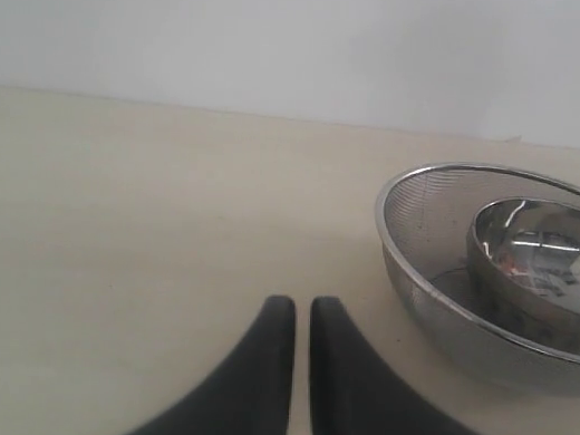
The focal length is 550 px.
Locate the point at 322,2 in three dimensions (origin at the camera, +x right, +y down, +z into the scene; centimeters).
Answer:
(3.7, -24.0, 61.2)

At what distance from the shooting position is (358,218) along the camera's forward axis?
47.3 cm

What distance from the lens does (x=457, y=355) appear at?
0.284m

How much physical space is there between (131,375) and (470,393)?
190 mm

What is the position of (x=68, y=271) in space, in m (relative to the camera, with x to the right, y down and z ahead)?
(-0.148, 0.036, 0.377)

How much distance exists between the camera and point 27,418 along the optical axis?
0.910 feet

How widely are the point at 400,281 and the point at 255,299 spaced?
110mm

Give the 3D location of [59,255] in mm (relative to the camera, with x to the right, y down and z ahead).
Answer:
(-160, 27, 391)

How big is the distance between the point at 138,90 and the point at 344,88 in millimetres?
250

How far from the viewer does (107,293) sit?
36.1 cm

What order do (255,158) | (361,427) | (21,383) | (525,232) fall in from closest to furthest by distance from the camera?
(361,427) < (21,383) < (525,232) < (255,158)

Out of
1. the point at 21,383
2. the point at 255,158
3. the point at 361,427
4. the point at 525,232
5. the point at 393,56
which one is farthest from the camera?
the point at 393,56

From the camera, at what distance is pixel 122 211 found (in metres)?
0.448

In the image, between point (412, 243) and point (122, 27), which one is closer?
point (412, 243)

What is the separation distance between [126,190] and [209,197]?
0.231ft

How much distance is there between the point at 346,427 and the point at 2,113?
25.23 inches

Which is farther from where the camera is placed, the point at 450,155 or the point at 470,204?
the point at 450,155

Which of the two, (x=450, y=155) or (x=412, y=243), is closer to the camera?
(x=412, y=243)

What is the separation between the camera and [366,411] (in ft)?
0.225

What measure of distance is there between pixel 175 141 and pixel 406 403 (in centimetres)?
53.8

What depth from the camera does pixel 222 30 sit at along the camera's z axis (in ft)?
2.067

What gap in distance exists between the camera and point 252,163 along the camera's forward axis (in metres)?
0.547

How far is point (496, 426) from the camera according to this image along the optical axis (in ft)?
0.974
